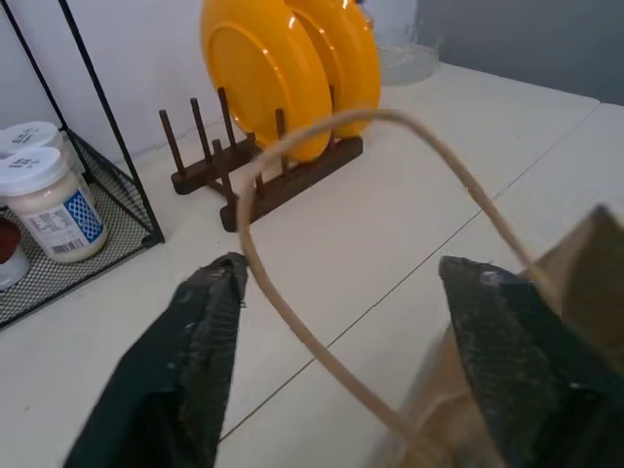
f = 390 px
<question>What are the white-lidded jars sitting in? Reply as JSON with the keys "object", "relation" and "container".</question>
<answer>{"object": "white-lidded jars", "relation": "in", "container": "black mesh basket"}</answer>
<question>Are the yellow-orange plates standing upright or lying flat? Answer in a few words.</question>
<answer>standing upright</answer>
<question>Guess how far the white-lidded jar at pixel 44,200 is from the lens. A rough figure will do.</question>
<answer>Roughly 0.31 m.</answer>
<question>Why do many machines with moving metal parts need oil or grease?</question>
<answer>Lubricant reduces friction between the parts, so they wear less and run cooler.</answer>
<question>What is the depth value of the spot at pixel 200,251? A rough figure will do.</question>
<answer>Roughly 0.36 m.</answer>
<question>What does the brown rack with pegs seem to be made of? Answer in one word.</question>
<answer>wood</answer>
